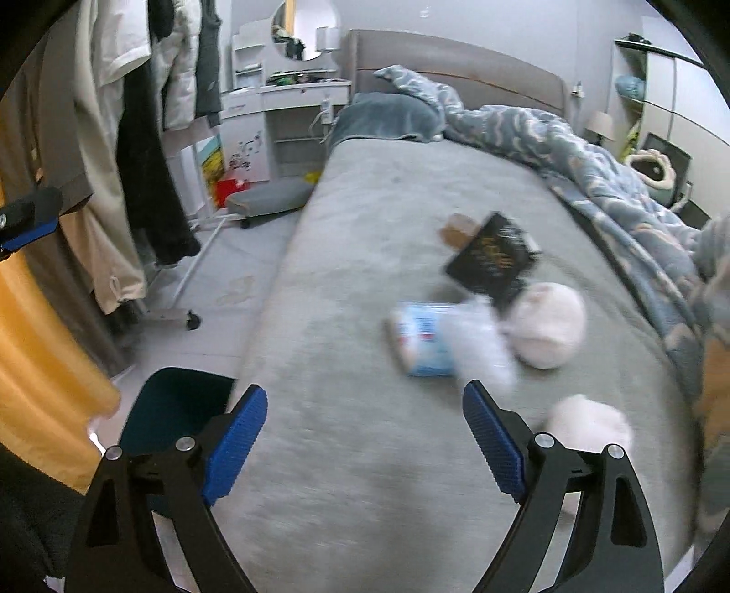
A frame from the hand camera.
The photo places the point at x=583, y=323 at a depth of 168 mm.
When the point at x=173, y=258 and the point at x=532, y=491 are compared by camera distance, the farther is the point at x=173, y=258.
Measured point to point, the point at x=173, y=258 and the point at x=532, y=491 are 715 mm apart.
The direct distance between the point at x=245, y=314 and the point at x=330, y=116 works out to 1156 mm.
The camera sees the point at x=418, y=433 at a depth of 152 mm.
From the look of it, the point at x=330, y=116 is 1258 mm from the camera.
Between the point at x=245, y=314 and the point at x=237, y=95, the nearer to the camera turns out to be the point at x=245, y=314.
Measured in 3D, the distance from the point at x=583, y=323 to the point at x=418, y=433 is 152 mm.
